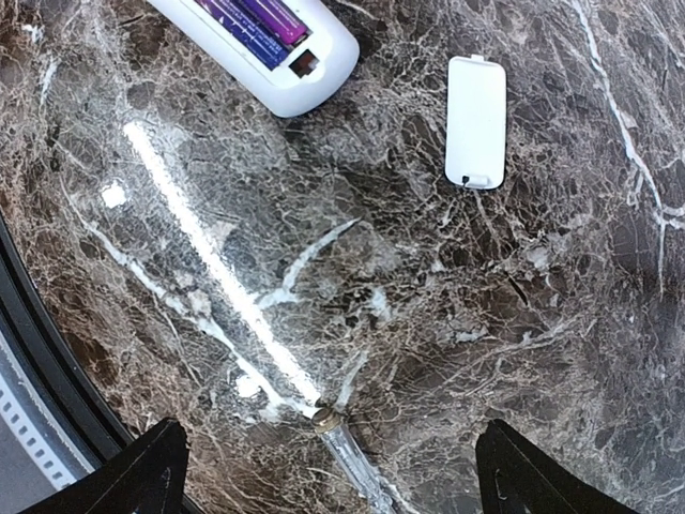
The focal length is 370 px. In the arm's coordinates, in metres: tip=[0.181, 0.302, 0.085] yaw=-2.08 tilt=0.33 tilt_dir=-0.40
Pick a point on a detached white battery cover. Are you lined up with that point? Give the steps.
Detached white battery cover: pixel (476, 80)
Spot straight below the gripper: (340, 350)
Offset right in the picture: about 0.062 m
Offset up in the picture: about 0.124 m
Picture right, in the arm's axes = (cos(yaw), sin(yaw)) = (cos(-2.08), sin(-2.08)) = (-0.487, -0.873)
Picture up, in the arm's axes = (-sin(yaw), cos(yaw)) = (0.873, -0.487)
Move = offset right * picture right + offset up * picture up = 0.062 * (-0.487, -0.873) + 0.124 * (0.873, -0.487) = (0.078, -0.115) m
New position = tip + move = (0.181, 0.302) + (0.078, -0.115) = (0.259, 0.187) m
Distance to move = sqrt(0.078^2 + (-0.115)^2) = 0.139 m
Lined up (within 0.02 m)? 0.139 >= 0.02, so no
